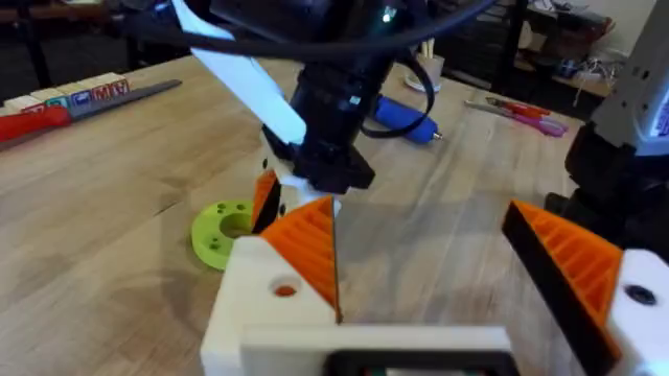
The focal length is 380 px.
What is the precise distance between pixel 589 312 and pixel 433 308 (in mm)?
254

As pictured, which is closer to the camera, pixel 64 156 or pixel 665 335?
pixel 665 335

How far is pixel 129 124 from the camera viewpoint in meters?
0.53

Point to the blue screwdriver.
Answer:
(402, 118)

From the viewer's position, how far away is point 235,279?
114 millimetres

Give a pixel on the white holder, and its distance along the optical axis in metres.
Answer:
(261, 303), 0.105 metres

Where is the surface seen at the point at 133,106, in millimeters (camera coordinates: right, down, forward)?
(-297, -129, 570)

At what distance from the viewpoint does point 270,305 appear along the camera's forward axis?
0.10 metres

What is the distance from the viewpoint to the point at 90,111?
52.2 centimetres

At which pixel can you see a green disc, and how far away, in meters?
(218, 230), 0.366 meters

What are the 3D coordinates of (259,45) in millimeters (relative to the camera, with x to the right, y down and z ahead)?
(-33, -67, 175)

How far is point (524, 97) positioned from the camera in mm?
1624

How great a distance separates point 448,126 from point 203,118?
0.42m

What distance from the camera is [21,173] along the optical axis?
41.2 cm

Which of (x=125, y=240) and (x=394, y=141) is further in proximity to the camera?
(x=394, y=141)

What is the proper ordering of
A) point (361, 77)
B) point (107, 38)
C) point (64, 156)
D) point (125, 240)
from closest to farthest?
point (361, 77) < point (125, 240) < point (64, 156) < point (107, 38)

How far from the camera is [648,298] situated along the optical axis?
0.367 ft

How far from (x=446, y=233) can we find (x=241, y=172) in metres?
0.26

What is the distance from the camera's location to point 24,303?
296mm

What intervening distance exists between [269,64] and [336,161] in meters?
0.60
